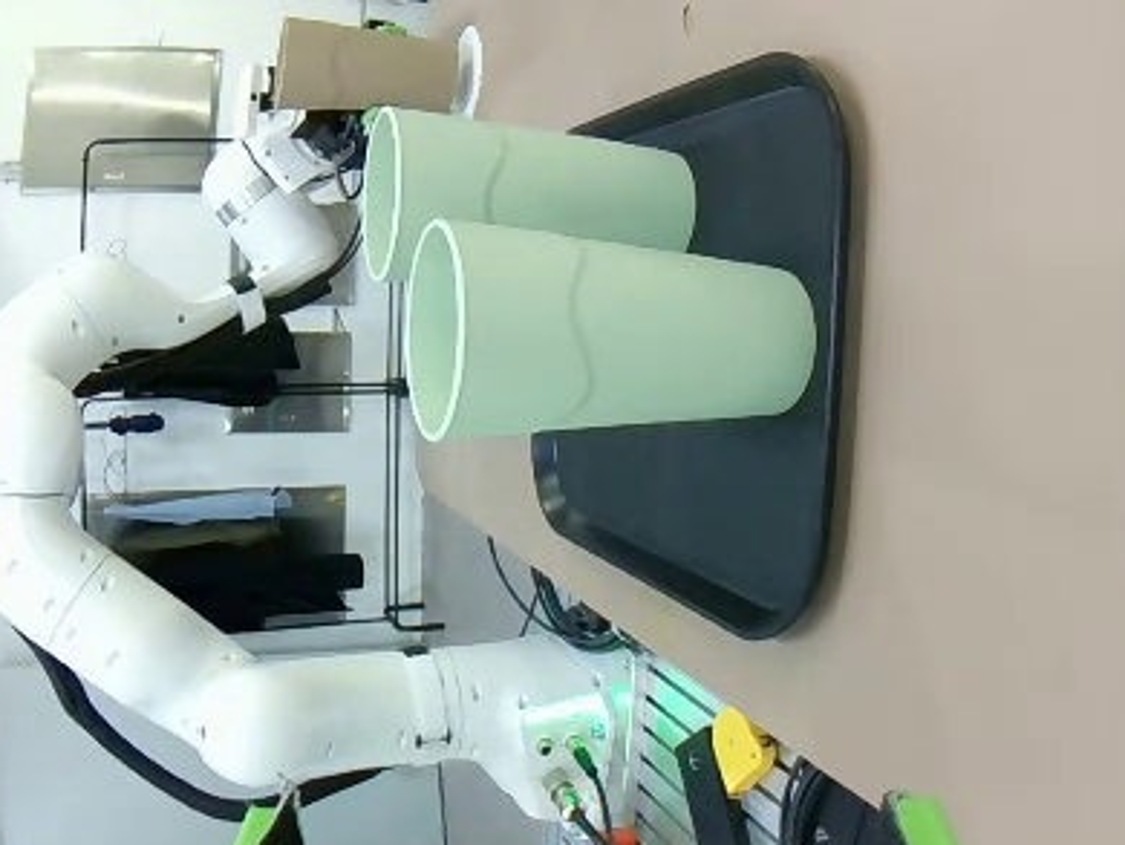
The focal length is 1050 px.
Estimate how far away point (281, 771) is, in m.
0.878
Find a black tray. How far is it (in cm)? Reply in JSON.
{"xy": [711, 509], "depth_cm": 52.2}
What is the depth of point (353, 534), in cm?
417.3
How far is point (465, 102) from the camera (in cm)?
90.1
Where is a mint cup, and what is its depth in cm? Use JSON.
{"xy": [434, 162], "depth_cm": 45.2}
